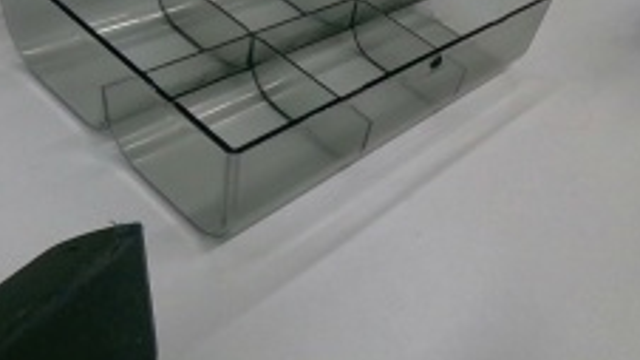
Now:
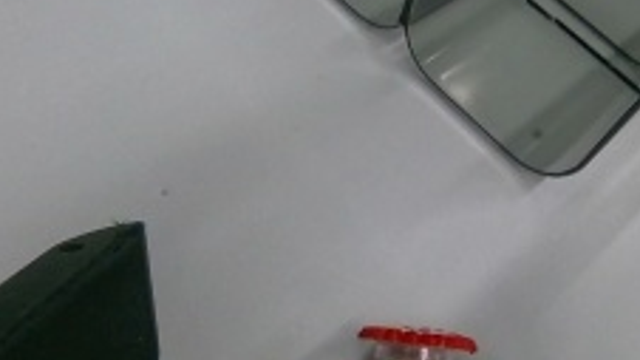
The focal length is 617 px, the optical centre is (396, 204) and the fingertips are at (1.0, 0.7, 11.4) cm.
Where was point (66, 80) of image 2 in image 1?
out of view
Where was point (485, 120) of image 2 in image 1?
[173, 196]
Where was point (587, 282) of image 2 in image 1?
[242, 323]
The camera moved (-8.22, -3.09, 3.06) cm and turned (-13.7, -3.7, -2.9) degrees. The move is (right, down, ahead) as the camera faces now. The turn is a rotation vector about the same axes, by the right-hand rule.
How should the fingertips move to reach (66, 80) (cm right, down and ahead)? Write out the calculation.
In image 1: out of view, so can't triangulate
Depth ~ 15.0 cm
Right of the camera = (x - centre x) * depth / focal length = (66 - 396) * 15.0 / 617 = -8.0 cm
Down from the camera = (y - centre y) * depth / focal length = (80 - 204) * 15.0 / 617 = -3.0 cm
Offset = (right, down, depth) - fingertips = (-8.0, -3.0, 15.0) - (1.0, 0.7, 11.4) = (-9.0, -3.7, 3.6) cm
Between the fingers? no
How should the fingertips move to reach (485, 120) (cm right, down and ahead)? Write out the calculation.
In image 1: (173, 196)
Lens distortion: small
With the camera's turn undone = (173, 196) rotated by (13.7, 3.7, 2.9) degrees = (215, 36)
Parallax in x = 215 - 485 = -270 px
Pixels from centre = 215 - 396 = -181 px
Depth = (focal length * move right - pixels from centre * move ahead) / parallax = (617 * (-8.22) - (-181) * 3.06) / (-270) = (-5071.74 - (-553.86)) / (-270) = -4517.88 / (-270) = 16.7 cm
Right of the camera = (x - centre x) * depth / focal length = (485 - 396) * 16.7 / 617 = 2.4 cm
Down from the camera = (y - centre y) * depth / focal length = (120 - 204) * 16.7 / 617 = -2.3 cm
Offset = (right, down, depth) - fingertips = (2.4, -2.3, 16.7) - (1.0, 0.7, 11.4) = (1.4, -3.0, 5.3) cm
Between the fingers? no
